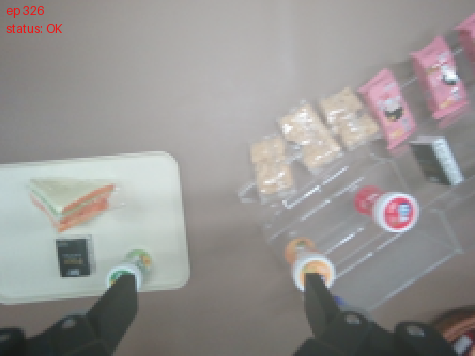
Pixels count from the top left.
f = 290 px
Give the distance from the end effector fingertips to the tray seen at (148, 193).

16.2 inches

